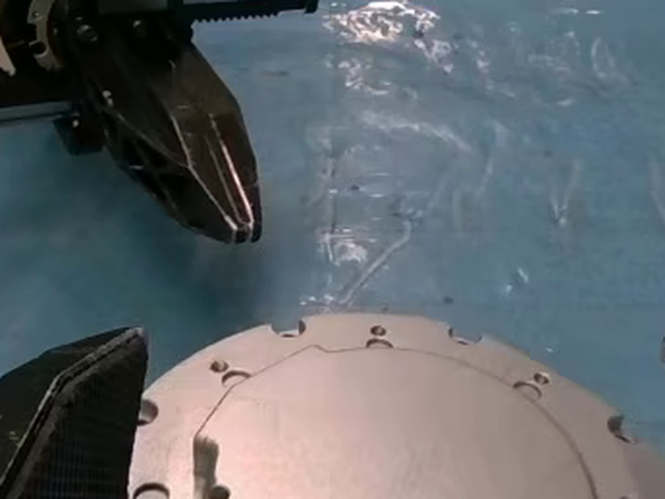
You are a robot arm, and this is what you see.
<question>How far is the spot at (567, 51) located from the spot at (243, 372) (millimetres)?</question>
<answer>They're about 242 mm apart.</answer>
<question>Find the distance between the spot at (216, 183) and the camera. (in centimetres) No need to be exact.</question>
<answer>17 cm from the camera.</answer>
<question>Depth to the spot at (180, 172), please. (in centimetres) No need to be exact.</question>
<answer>I'd say 17 cm.</answer>
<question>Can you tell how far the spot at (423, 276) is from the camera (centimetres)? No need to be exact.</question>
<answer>21 cm or so.</answer>
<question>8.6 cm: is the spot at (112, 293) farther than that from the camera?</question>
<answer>yep</answer>
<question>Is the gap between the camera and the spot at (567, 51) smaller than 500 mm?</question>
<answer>yep</answer>
